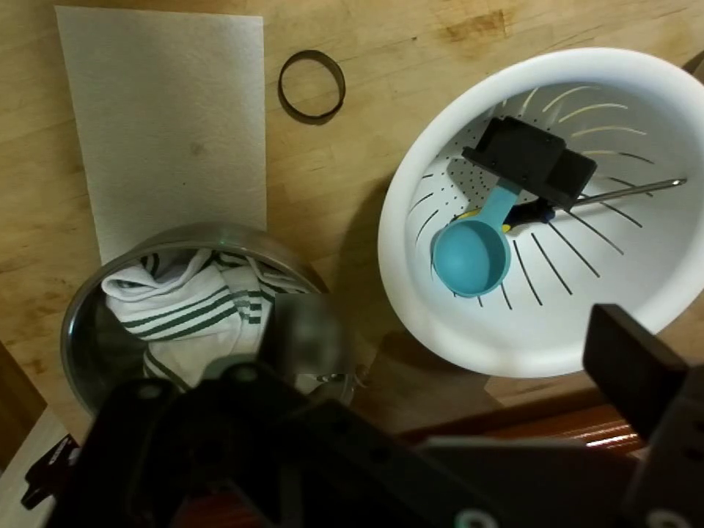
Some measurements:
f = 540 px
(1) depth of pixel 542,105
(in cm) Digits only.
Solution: 48.6
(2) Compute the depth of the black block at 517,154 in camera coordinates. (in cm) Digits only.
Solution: 44.5
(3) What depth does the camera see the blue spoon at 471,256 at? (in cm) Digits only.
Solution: 50.9
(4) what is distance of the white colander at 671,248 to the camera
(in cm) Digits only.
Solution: 44.6
